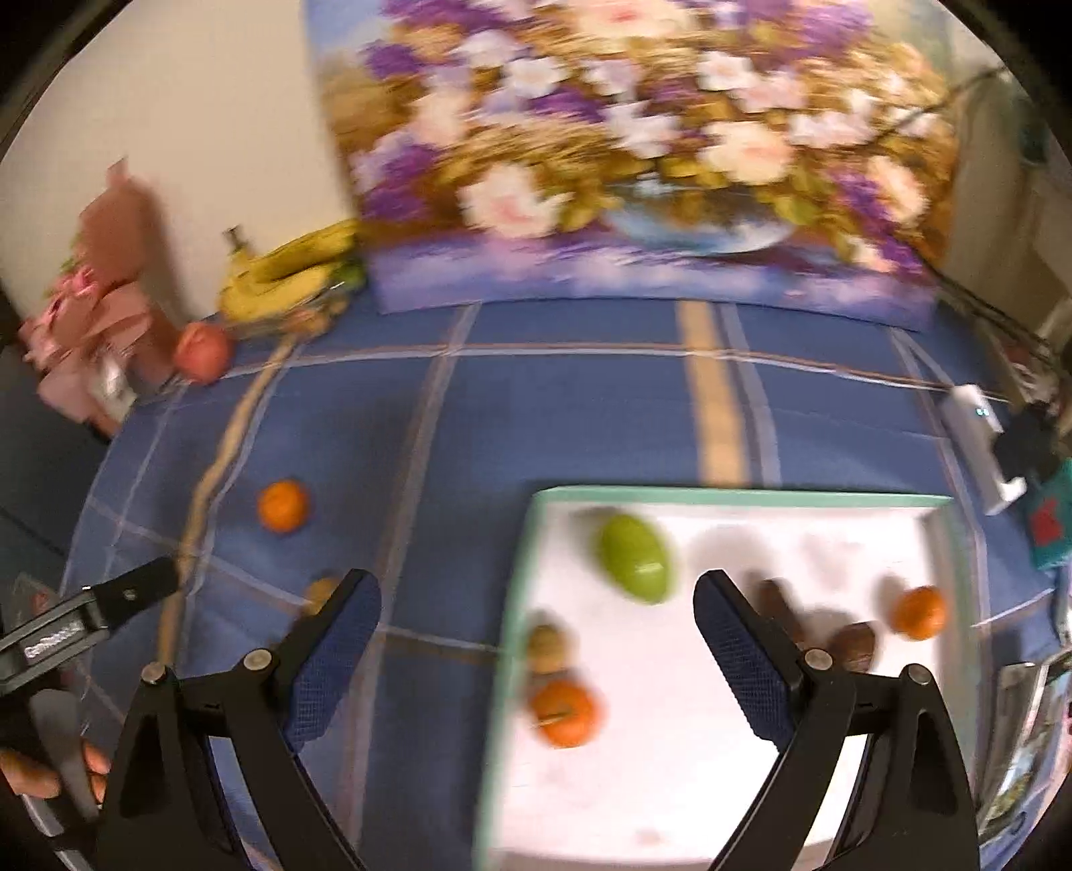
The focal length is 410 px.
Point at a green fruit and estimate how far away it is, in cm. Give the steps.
Pixel: (635, 558)
Edge pixels: (613, 582), (660, 534)
Apparent span = sqrt((660 - 613)^2 + (582 - 534)^2) = 67 px
Physical span: about 3.5 cm
Depth = focal length * physical span / apparent span = 410 * 3.5 / 67 = 21.4 cm
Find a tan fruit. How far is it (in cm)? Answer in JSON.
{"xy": [550, 647], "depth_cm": 19.2}
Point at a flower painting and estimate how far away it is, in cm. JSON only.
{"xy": [630, 155], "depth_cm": 25.1}
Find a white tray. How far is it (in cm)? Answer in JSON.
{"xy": [738, 498], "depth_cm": 21.2}
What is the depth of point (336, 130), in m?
0.249
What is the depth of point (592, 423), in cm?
27.9
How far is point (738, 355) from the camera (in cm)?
29.2
